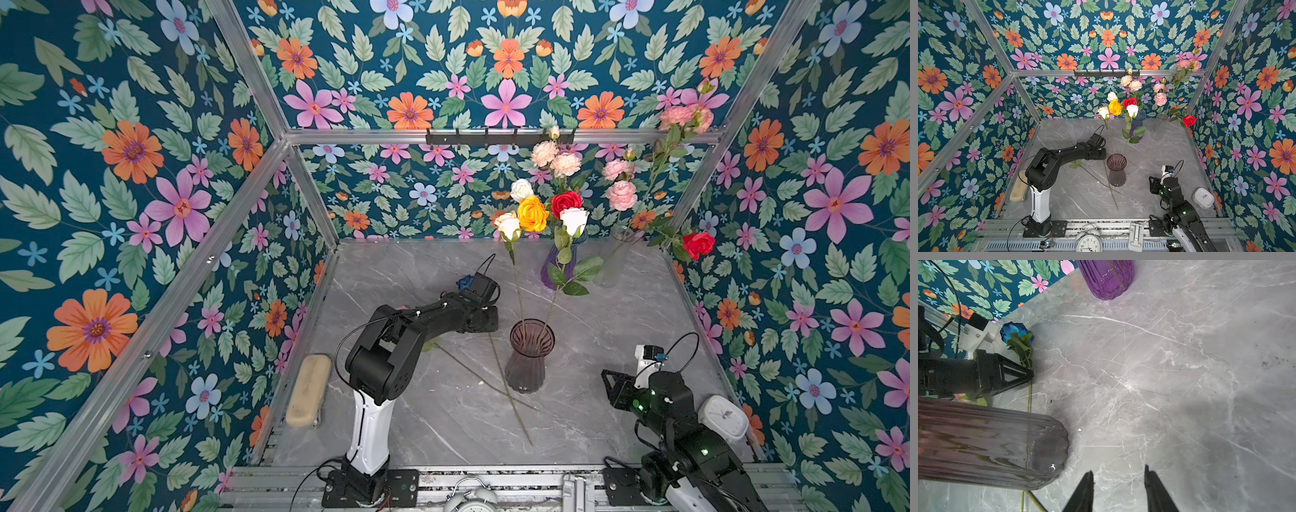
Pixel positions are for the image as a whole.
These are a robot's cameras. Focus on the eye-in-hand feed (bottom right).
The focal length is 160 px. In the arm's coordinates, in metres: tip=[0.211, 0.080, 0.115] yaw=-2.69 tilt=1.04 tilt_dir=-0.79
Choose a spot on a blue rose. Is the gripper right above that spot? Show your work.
Blue rose: at (1015, 332)
Spot straight below the gripper: (1163, 478)
Gap right in the picture ≈ -0.313 m
Gap up in the picture ≈ 0.302 m
Picture right, in the arm's axes = (cos(yaw), sin(yaw)) = (cos(-2.69), sin(-2.69)) = (-0.900, -0.436)
Picture up, in the arm's axes = (-sin(yaw), cos(yaw)) = (0.436, -0.900)
Move = gap right × picture right + gap up × picture up = -0.313 × (-0.900, -0.436) + 0.302 × (0.436, -0.900) = (0.413, -0.135) m
Goal = tip + move = (0.211, 0.080) + (0.413, -0.135) = (0.624, -0.055) m
Distance to move = √(0.413² + (-0.135)²) = 0.435 m
Lined up (within 0.02 m)? 0.435 ≥ 0.02, so no
